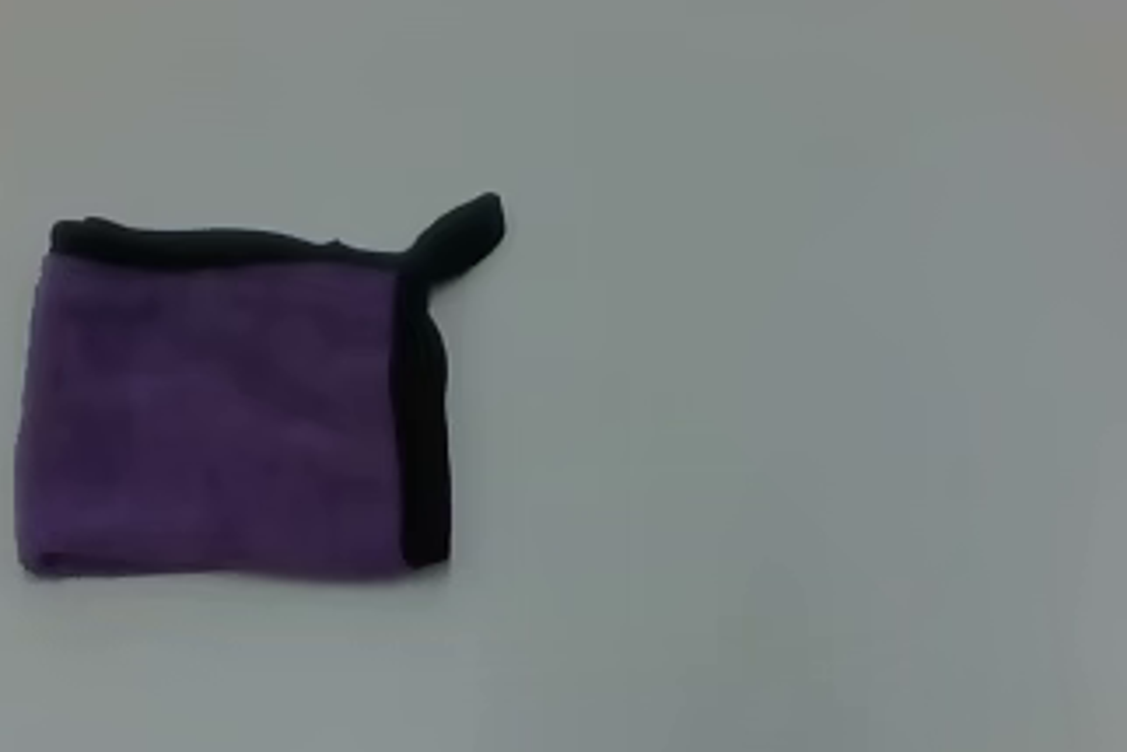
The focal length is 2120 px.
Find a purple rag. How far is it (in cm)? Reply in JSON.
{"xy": [232, 410], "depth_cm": 57.0}
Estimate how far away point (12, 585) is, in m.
0.553
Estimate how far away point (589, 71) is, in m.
0.652
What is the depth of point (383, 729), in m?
0.530
